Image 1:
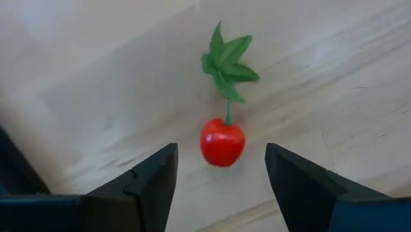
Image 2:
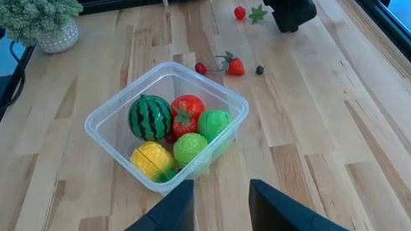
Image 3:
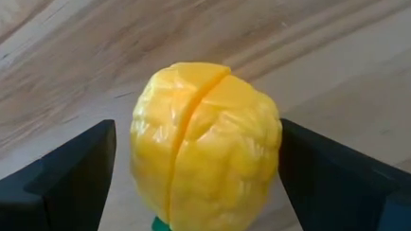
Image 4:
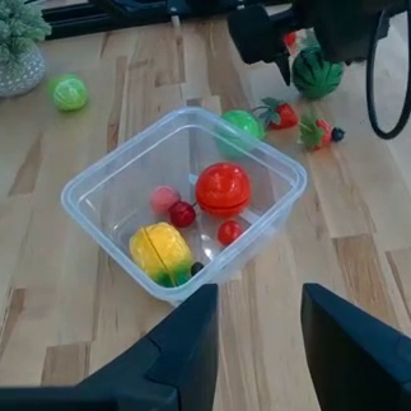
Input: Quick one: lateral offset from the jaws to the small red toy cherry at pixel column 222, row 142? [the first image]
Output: Left: 0.2 cm
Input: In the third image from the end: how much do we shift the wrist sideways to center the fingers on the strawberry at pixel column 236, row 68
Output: Right: 5.1 cm
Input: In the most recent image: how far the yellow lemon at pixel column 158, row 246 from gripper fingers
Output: 25.8 cm
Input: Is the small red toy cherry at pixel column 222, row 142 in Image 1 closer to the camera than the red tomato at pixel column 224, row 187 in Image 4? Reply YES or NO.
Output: YES
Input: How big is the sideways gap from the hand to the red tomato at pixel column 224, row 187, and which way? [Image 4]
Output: Left: 1.1 cm
